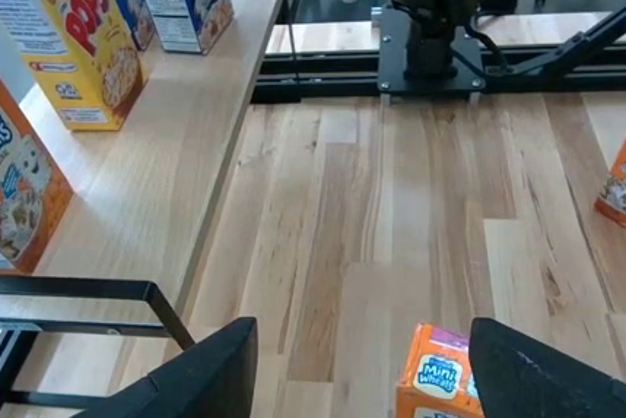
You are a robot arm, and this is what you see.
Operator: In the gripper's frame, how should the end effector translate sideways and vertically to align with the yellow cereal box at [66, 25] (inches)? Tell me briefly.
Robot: Move 7.0 in left and 3.7 in up.
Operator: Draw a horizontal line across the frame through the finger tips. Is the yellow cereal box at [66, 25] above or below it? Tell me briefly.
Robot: In the frame, the yellow cereal box at [66, 25] is above the finger tips.
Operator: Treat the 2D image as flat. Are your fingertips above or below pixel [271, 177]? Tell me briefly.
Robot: The fingertips appear below pixel [271, 177] in the 2D image.
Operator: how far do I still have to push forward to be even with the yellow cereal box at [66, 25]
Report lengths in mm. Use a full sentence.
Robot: In the pointing direction, the distance still to close between the jaws and the yellow cereal box at [66, 25] is 233 mm.
